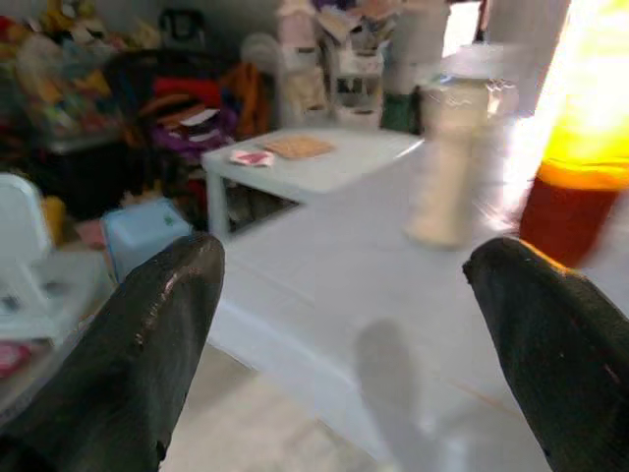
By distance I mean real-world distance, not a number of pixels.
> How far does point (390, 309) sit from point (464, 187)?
10.8 cm
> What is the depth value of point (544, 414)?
7.4 cm
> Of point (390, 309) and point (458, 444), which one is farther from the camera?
Point (390, 309)
